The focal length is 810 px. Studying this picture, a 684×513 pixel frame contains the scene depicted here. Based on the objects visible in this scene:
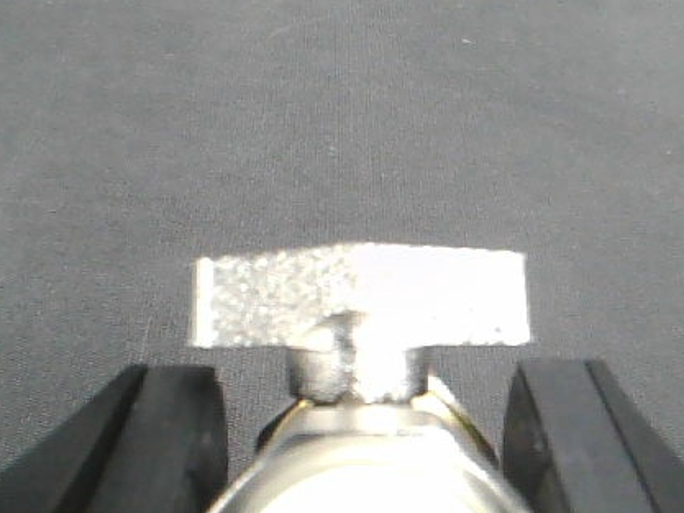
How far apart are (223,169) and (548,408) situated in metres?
0.415

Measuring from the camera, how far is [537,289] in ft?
1.500

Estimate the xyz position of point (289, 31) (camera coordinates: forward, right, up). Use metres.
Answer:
(0.617, -0.041, 0.174)

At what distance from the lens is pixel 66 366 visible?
0.389m

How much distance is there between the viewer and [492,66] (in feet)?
2.020

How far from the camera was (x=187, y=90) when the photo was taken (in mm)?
549

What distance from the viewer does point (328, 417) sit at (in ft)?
0.325

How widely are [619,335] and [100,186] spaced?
0.992 feet

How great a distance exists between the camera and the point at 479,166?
529 mm

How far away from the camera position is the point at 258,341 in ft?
0.333

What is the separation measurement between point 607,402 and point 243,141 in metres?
0.437

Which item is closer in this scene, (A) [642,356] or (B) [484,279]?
(B) [484,279]

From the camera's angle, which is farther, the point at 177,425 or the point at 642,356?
the point at 642,356

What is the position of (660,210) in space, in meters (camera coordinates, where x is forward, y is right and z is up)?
(0.518, 0.203, 0.029)

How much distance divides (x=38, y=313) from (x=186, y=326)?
0.241 feet

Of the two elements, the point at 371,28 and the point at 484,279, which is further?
the point at 371,28

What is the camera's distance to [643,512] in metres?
0.084

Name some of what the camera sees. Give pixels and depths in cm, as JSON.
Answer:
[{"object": "valve", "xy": [371, 499], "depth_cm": 8.8}]
